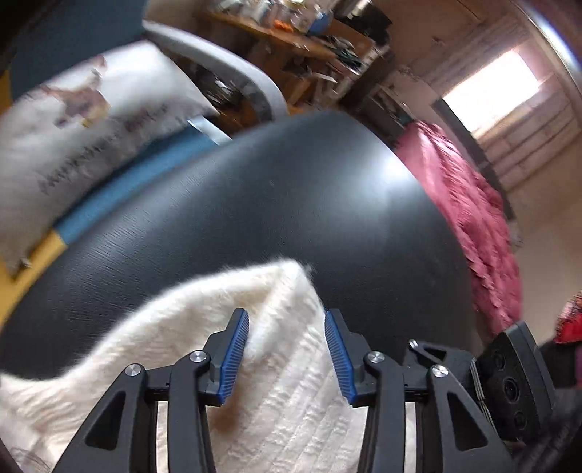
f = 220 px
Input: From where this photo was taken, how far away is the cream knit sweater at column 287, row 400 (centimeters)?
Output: 11.6 centimeters
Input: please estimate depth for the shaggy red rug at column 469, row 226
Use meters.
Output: 0.761 meters
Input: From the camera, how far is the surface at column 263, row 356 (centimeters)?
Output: 11.9 centimeters
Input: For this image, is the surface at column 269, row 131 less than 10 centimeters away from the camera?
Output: no
